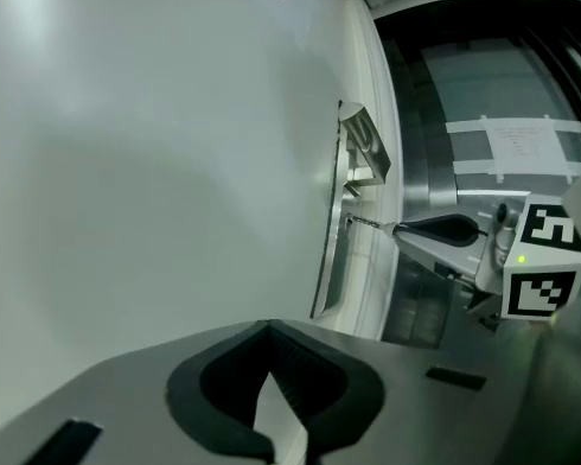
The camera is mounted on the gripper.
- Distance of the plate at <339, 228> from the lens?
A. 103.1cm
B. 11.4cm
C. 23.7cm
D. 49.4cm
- C
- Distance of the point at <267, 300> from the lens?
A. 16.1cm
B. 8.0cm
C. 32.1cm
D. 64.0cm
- A
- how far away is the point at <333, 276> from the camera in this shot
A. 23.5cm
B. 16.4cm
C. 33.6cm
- A
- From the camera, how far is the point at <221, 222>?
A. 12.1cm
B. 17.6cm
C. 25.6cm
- A
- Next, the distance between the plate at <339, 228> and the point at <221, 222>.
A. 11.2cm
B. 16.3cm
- B
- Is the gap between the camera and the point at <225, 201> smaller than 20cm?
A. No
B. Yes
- B
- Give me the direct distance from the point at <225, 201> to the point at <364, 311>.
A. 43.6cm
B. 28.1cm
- B
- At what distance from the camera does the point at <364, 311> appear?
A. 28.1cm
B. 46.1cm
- A
